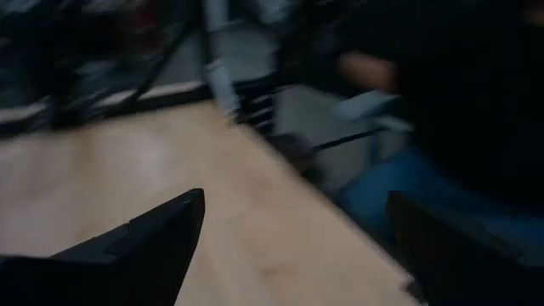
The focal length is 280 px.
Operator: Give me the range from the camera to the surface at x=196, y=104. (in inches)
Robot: 30.0 inches.
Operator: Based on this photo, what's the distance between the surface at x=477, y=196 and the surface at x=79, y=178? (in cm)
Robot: 79.3 centimeters.
